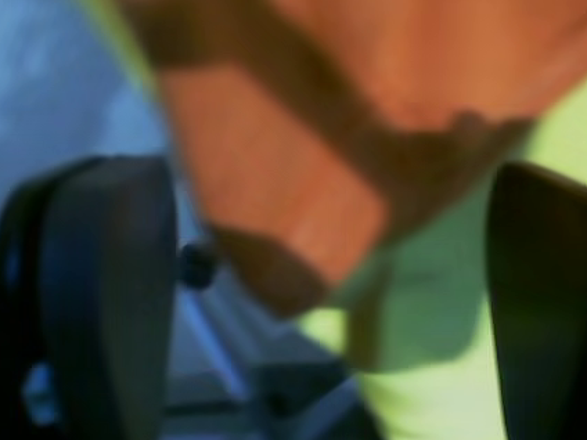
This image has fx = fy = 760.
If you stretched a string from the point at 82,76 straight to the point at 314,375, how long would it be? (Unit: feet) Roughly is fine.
Looks like 2 feet.
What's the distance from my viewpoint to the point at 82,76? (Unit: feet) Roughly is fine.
Depth: 3 feet.
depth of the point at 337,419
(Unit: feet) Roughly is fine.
Maybe 5 feet.
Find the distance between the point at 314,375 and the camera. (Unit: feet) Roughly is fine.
Close to 5 feet.
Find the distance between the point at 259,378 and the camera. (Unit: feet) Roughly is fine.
4 feet.
